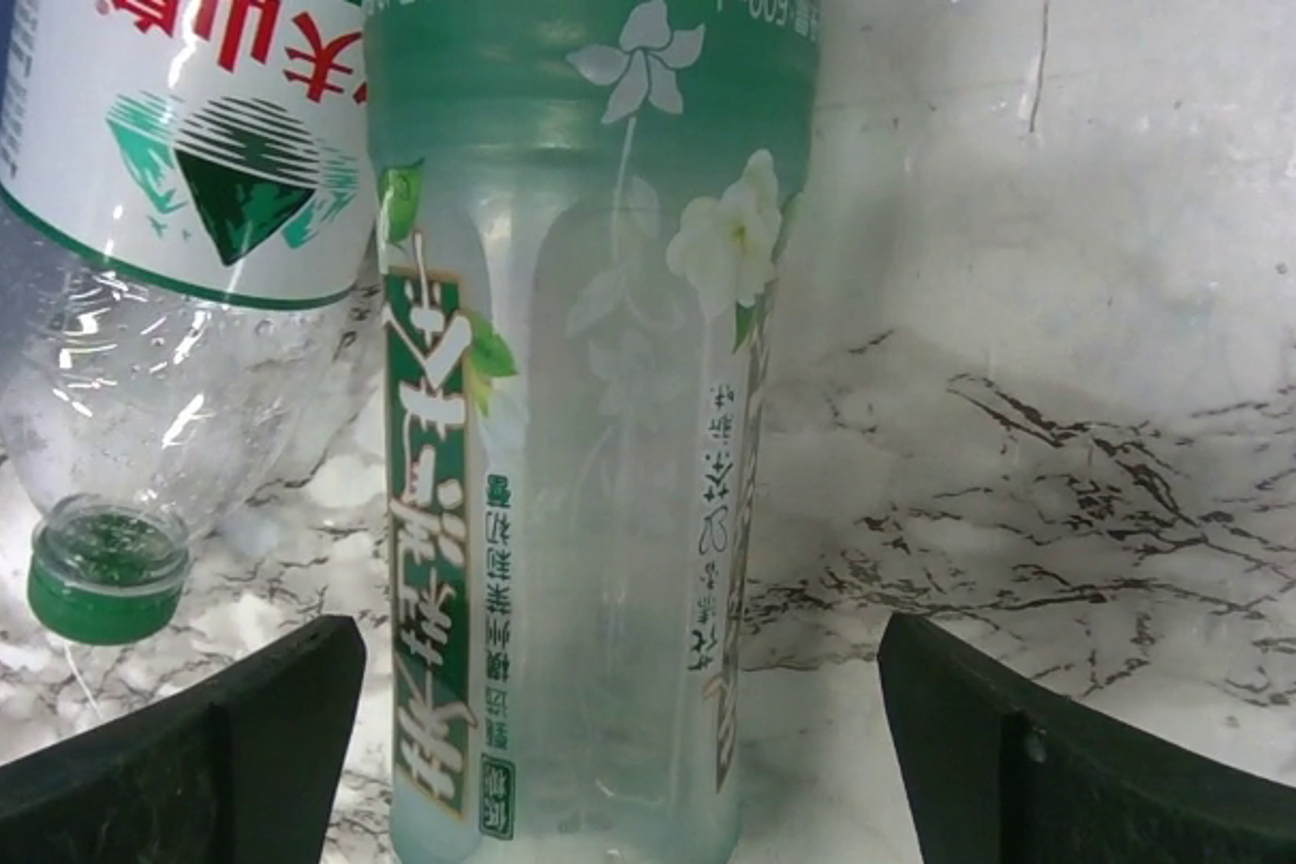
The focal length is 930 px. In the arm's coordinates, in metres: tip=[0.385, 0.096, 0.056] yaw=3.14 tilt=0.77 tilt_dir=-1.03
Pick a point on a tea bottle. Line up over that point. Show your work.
Tea bottle: at (589, 537)
Going straight down, the gripper lands at: (614, 633)
Error right in the image ≈ 0.003 m
Error up in the image ≈ 0.019 m
Image right, in the arm's axes = (cos(yaw), sin(yaw)) = (cos(3.14), sin(3.14)) = (-1.000, 0.002)
Image up, in the arm's axes = (-sin(yaw), cos(yaw)) = (-0.002, -1.000)
Move = error right × image right + error up × image up = 0.003 × (-1.000, 0.002) + 0.019 × (-0.002, -1.000) = (-0.003, -0.019) m
New position = tip + move = (0.385, 0.096) + (-0.003, -0.019) = (0.382, 0.077) m
Distance to move = √((-0.003)² + (-0.019)²) = 0.019 m
Lined up before moving (within 0.02 m)? 0.019 < 0.02, so yes
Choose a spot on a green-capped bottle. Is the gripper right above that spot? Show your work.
Green-capped bottle: at (152, 281)
Going straight down, the gripper lands at: (614, 633)
Error right in the image ≈ -0.077 m
Error up in the image ≈ 0.056 m
Image right, in the arm's axes = (cos(yaw), sin(yaw)) = (cos(3.14), sin(3.14)) = (-1.000, 0.002)
Image up, in the arm's axes = (-sin(yaw), cos(yaw)) = (-0.002, -1.000)
Move = error right × image right + error up × image up = -0.077 × (-1.000, 0.002) + 0.056 × (-0.002, -1.000) = (0.077, -0.056) m
New position = tip + move = (0.385, 0.096) + (0.077, -0.056) = (0.462, 0.040) m
Distance to move = √(0.077² + (-0.056)²) = 0.095 m
Lined up (within 0.02 m)? 0.095 ≥ 0.02, so no
